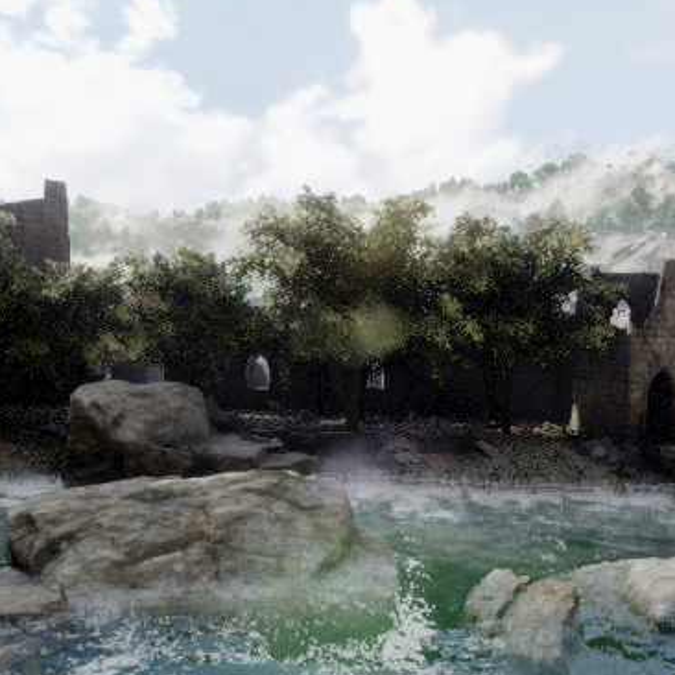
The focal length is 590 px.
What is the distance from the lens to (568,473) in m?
26.9

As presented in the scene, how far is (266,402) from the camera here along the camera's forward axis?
41.2m

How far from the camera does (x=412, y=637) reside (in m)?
13.0

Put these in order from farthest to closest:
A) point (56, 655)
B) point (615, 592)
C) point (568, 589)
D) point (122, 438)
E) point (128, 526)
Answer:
point (122, 438), point (615, 592), point (128, 526), point (568, 589), point (56, 655)

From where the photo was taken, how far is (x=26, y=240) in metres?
38.6

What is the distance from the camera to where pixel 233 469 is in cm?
2160

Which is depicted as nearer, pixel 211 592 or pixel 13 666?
pixel 13 666

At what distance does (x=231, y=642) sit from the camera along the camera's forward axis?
11.5m

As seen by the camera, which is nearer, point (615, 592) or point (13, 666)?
point (13, 666)

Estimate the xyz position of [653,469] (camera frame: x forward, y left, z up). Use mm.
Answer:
(28699, -16115, -6807)

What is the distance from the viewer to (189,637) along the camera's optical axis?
1138 centimetres

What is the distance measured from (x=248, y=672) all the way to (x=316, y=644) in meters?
1.46

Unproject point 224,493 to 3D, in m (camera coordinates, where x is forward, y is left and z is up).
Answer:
(13.76, 2.65, -3.75)

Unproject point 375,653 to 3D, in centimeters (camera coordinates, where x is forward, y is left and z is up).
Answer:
(1154, -79, -656)

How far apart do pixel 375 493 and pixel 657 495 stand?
13067 mm

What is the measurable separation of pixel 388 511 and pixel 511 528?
4612 millimetres

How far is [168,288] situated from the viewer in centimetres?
2837

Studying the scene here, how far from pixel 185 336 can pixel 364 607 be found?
1790 cm

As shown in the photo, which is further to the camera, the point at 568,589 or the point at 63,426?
the point at 63,426

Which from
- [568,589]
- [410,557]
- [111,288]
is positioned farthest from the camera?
[111,288]

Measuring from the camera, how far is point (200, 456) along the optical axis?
21255 millimetres

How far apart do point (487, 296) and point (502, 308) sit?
1.13 m

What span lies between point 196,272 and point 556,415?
29840 mm
